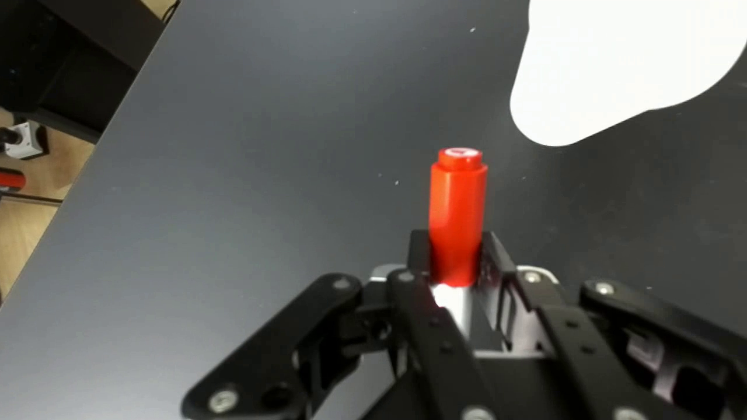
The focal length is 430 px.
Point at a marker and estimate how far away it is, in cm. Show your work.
Pixel: (457, 171)
Edge pixels: (429, 216), (483, 218)
Size in pixels = sqrt((483 - 429)^2 + (218 - 216)^2) = 54 px
True size: about 2.0 cm
Distance = focal length * true size / size in pixels = 430 * 2.0 / 54 = 15.9 cm
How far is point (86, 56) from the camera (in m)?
0.706
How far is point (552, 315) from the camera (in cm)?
10.3
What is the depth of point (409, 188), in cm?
29.4
